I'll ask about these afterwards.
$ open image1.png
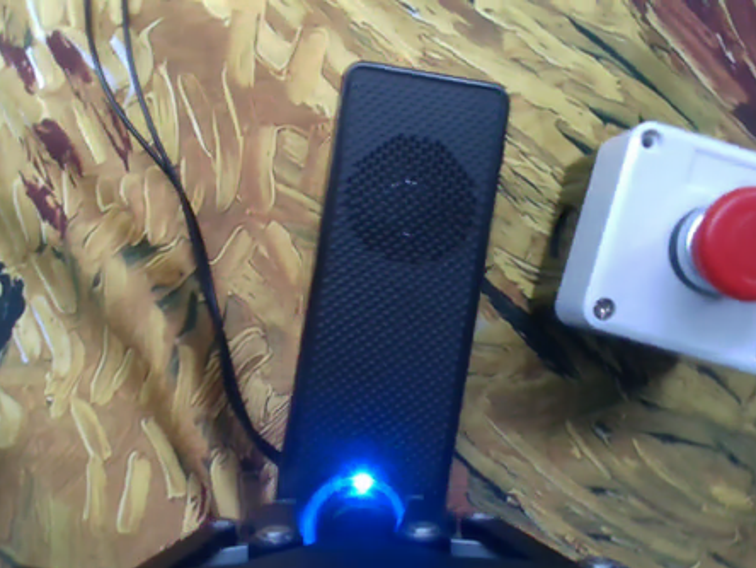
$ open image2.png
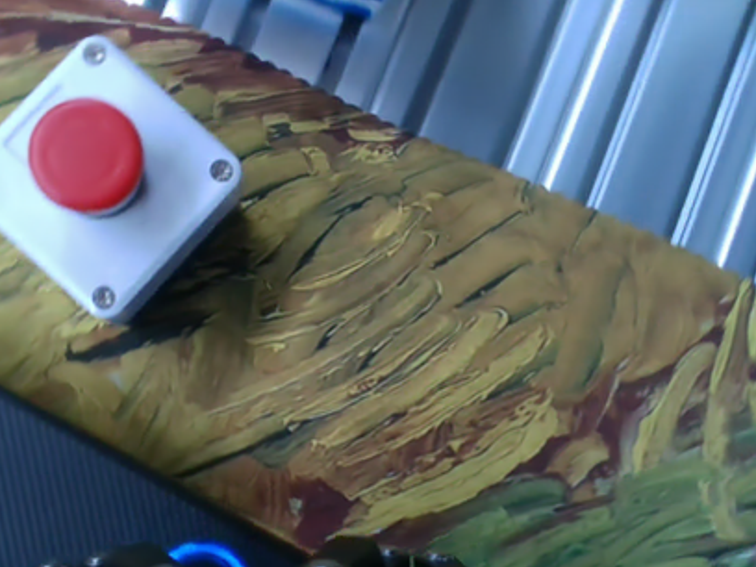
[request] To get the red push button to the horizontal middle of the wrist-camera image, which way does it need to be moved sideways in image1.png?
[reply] Left
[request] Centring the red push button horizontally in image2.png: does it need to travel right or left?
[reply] Right
